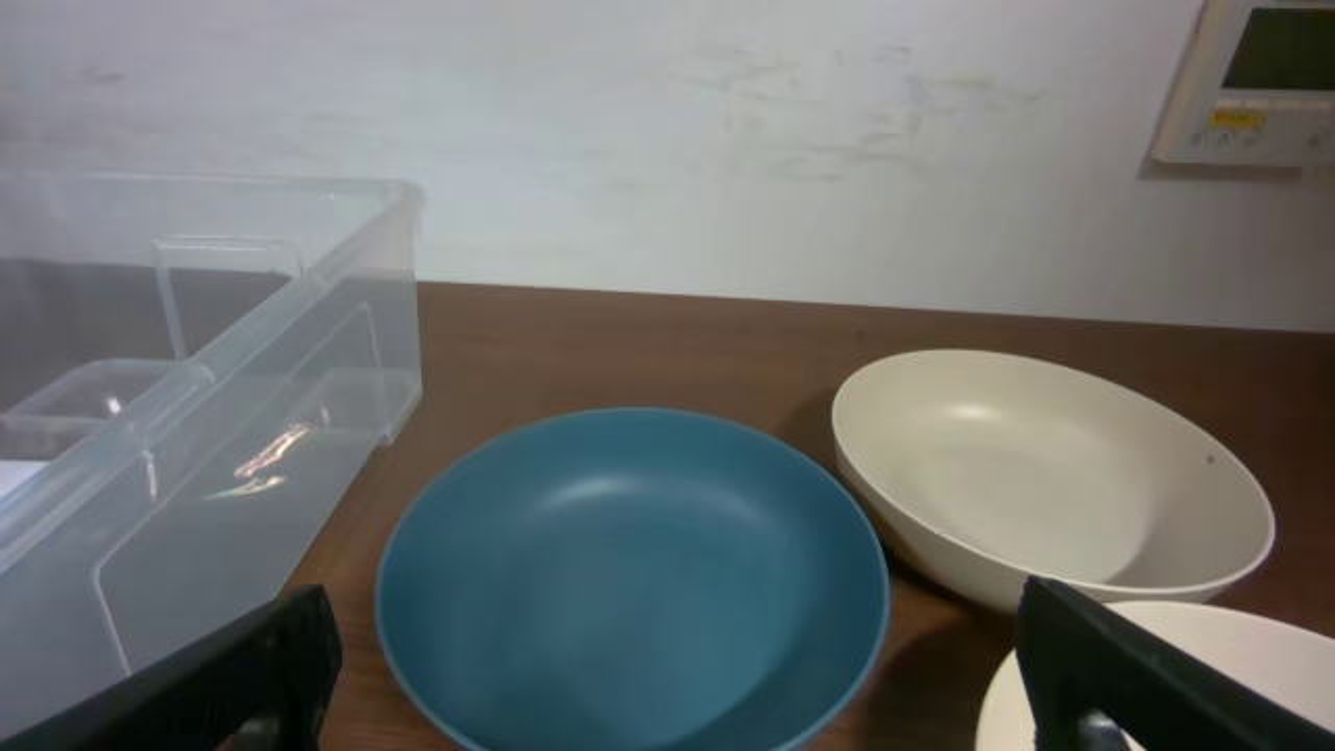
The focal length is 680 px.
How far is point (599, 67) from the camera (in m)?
0.540
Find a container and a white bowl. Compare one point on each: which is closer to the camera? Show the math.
Container: pixel (211, 372), depth: about 23.1 cm
White bowl: pixel (1027, 472), depth: about 40.4 cm
Compare the depths: 23.1 < 40.4
Closer to the camera: container
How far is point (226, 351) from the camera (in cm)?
24.0
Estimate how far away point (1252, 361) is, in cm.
54.5
